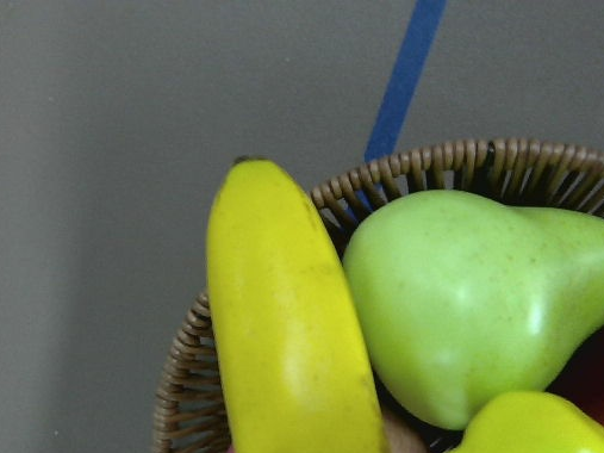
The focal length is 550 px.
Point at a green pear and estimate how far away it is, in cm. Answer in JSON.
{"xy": [478, 292], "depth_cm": 14.7}
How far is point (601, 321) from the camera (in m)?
0.165
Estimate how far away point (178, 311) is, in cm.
24.6
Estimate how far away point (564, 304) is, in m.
0.152
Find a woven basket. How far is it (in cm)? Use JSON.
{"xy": [515, 172], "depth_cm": 17.8}
